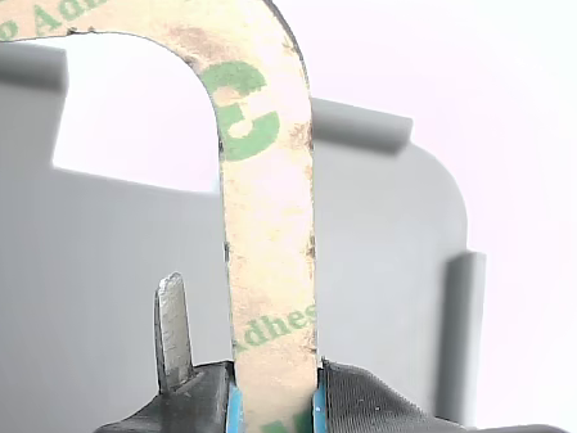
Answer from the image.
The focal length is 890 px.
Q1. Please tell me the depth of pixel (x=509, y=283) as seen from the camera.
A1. 38.3 centimetres

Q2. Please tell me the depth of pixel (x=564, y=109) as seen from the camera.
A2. 41.1 centimetres

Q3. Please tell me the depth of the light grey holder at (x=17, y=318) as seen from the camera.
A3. 30.0 centimetres

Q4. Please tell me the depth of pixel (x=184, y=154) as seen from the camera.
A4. 32.5 centimetres

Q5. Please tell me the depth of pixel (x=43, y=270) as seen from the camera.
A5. 30.6 centimetres

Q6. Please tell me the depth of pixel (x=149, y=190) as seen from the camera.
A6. 32.0 centimetres

